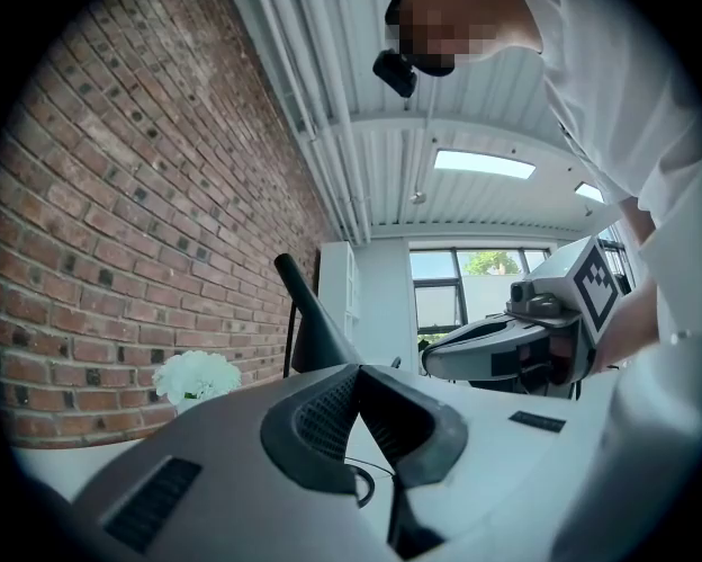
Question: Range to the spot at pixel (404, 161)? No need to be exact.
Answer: approximately 173 centimetres

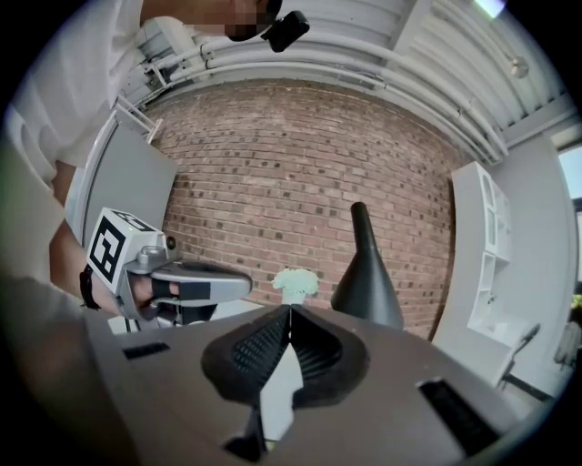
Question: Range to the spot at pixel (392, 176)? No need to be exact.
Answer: approximately 77 centimetres

